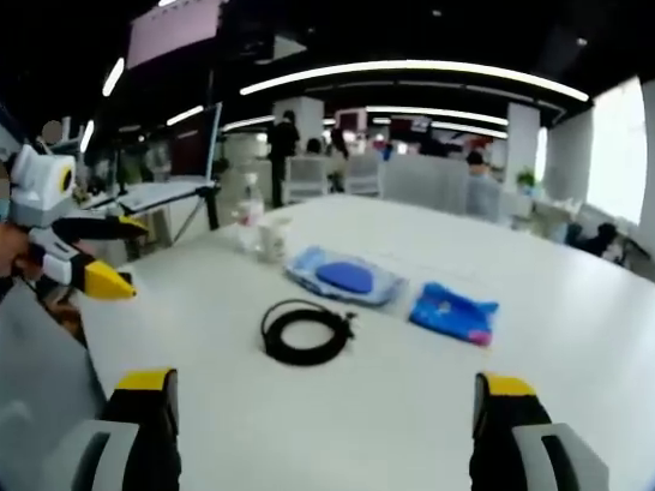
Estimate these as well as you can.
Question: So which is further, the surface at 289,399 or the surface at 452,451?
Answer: My answer is the surface at 289,399.

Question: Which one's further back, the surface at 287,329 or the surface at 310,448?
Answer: The surface at 287,329 is further.

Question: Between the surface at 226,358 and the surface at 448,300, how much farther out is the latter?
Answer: The surface at 448,300 is 83 millimeters farther back.

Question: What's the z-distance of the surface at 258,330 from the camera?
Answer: Looks like 326 millimeters.

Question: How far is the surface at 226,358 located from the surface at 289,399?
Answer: Approximately 100 millimeters.

